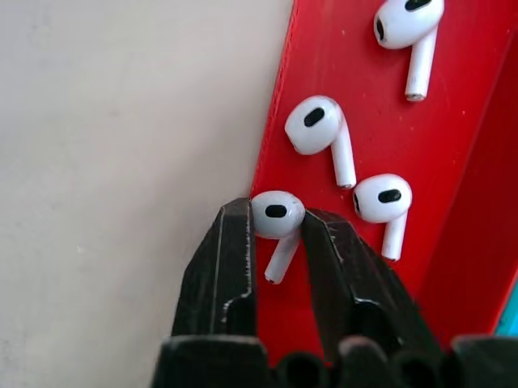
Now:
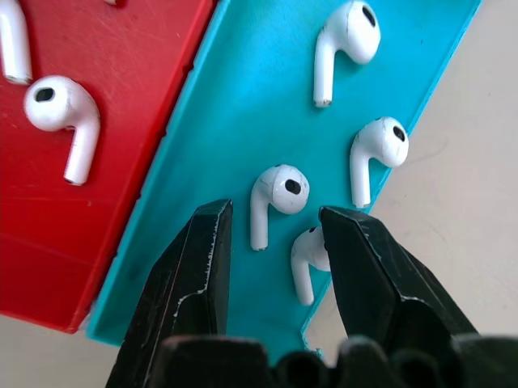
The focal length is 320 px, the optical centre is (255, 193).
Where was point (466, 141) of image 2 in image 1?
out of view
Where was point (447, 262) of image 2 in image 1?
out of view
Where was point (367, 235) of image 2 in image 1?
on the gripper
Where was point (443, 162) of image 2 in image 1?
out of view
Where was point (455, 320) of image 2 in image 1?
on the gripper
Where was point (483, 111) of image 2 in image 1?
out of view
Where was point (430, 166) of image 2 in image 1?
out of view
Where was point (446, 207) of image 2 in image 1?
out of view
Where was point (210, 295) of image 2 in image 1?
on the gripper
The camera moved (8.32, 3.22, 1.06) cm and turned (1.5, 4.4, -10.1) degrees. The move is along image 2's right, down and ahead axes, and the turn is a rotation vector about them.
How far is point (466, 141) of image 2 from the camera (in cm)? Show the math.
Same point in image 1: out of view, so can't triangulate
Depth ≈ 11.9 cm
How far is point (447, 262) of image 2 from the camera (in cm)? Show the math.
Same point in image 1: out of view, so can't triangulate
Depth ≈ 12.8 cm
